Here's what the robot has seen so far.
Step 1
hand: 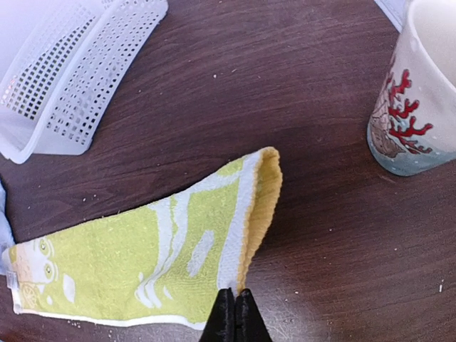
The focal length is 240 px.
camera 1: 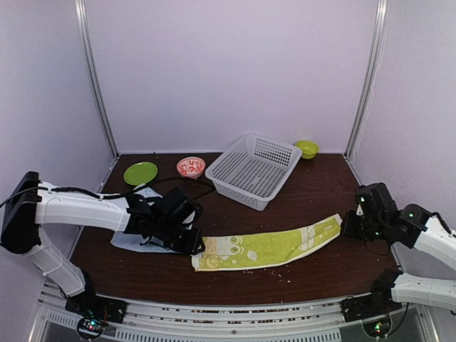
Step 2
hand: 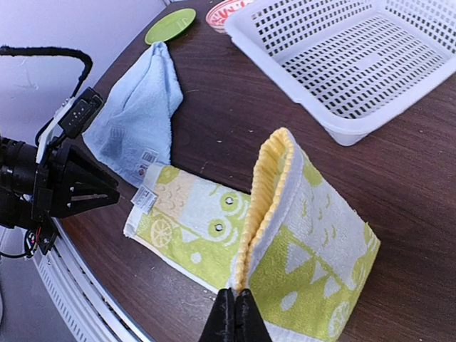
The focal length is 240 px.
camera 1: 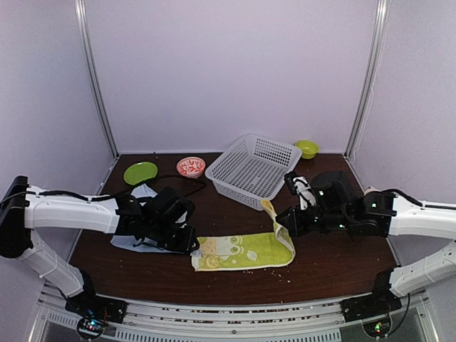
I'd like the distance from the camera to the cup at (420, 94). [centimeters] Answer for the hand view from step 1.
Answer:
Approximately 9.3 cm.
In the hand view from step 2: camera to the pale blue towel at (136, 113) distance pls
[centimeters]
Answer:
Depth: 37.5 cm.
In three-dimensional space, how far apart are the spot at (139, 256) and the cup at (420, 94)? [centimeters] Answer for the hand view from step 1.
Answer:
They're about 26.5 cm apart.
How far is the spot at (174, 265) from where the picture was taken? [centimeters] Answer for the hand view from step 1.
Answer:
Somewhere near 19.6 cm.
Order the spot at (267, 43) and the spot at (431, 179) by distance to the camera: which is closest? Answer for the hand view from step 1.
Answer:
I'd say the spot at (431, 179).
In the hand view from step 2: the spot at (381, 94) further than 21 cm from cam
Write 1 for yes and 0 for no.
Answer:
1
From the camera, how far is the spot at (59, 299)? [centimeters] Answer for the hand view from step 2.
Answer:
It's roughly 32.7 cm from the lens.
